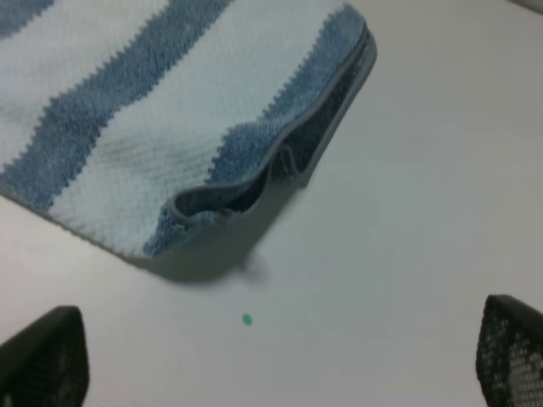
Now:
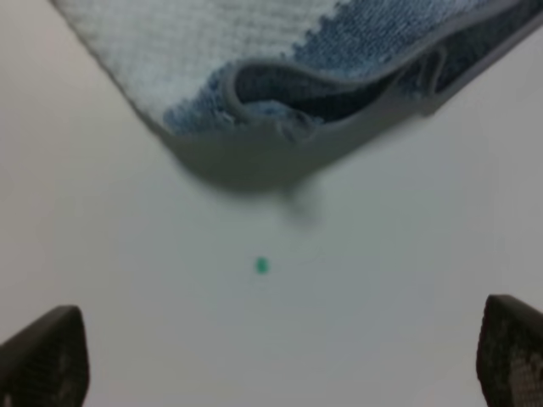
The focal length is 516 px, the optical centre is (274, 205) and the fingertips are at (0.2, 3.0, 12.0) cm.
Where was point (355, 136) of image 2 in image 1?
[267, 216]
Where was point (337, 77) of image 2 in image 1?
[234, 183]
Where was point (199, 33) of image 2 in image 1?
[146, 198]
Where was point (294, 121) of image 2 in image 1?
[219, 213]
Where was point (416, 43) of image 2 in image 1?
[269, 149]
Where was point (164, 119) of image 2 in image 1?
[144, 251]
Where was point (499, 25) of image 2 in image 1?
[318, 123]
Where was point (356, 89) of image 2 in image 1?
[250, 186]
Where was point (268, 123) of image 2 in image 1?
[205, 220]
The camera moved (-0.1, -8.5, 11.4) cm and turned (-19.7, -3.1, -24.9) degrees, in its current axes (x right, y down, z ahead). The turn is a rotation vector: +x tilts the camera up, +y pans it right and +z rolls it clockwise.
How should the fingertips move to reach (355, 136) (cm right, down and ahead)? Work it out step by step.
In image 1: (267, 216)
Lens distortion: small
Corrected for the turn = (267, 216) rotated by (19.7, 3.1, 24.9) degrees = (330, 40)
Parallax in y = 40 - 136 = -96 px
Pixels from centre = 40 - 205 = -165 px
Depth = (focal length * move down - pixels from centre * move ahead) / parallax = (516 * (-8.5) - (-165) * 11.4) / (-96) = (-4386 - (-1881)) / (-96) = -2505 / (-96) = 26.1 cm
Right of the camera = (x - centre x) * depth / focal length = (355 - 274) * 26.1 / 516 = 4.1 cm
Down from the camera = (y - centre y) * depth / focal length = (136 - 205) * 26.1 / 516 = -3.5 cm
Offset = (right, down, depth) - fingertips = (4.1, -3.5, 26.1) - (0.2, 3.0, 12.0) = (3.9, -6.5, 14.1) cm
Between the fingers? no
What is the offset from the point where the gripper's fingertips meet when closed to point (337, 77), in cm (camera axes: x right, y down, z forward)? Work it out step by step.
In image 1: (234, 183)
Lens distortion: small
Corrected for the turn = (234, 183) rotated by (19.7, 3.1, 24.9) degrees = (314, -9)
Parallax in y = -9 - 77 = -86 px
Pixels from centre = -9 - 205 = -214 px
Depth = (focal length * move down - pixels from centre * move ahead) / parallax = (516 * (-8.5) - (-214) * 11.4) / (-86) = (-4386 - (-2439.6)) / (-86) = -1946.4 / (-86) = 22.6 cm
Right of the camera = (x - centre x) * depth / focal length = (337 - 274) * 22.6 / 516 = 2.8 cm
Down from the camera = (y - centre y) * depth / focal length = (77 - 205) * 22.6 / 516 = -5.6 cm
Offset = (right, down, depth) - fingertips = (2.8, -5.6, 22.6) - (0.2, 3.0, 12.0) = (2.6, -8.6, 10.6) cm
Between the fingers? no
